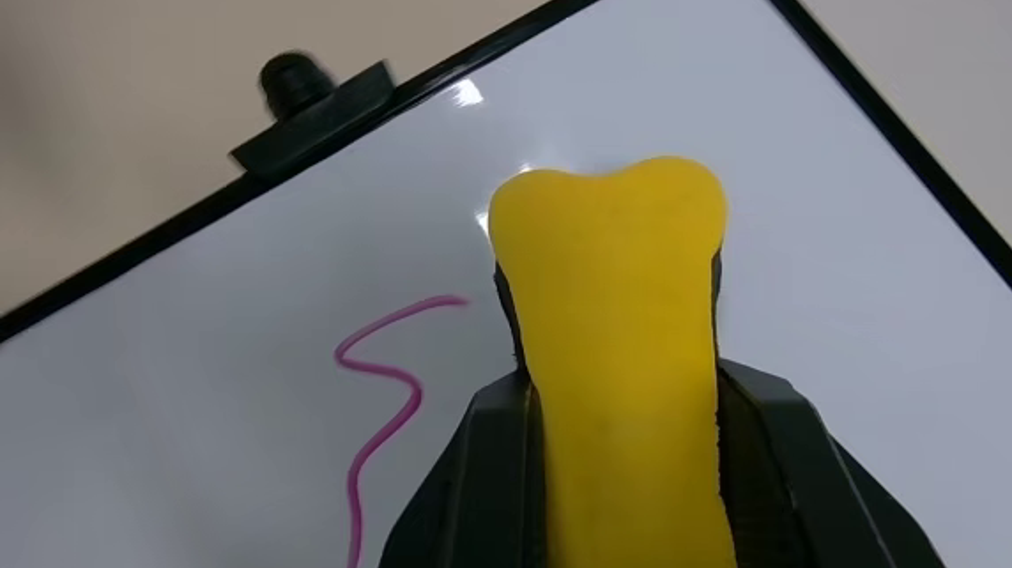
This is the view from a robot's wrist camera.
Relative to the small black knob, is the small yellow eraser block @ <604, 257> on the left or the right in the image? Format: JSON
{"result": "right"}
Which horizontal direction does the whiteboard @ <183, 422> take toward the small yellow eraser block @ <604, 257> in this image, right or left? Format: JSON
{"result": "right"}
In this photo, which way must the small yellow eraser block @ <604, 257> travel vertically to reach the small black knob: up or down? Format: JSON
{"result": "up"}
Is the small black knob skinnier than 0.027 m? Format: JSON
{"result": true}
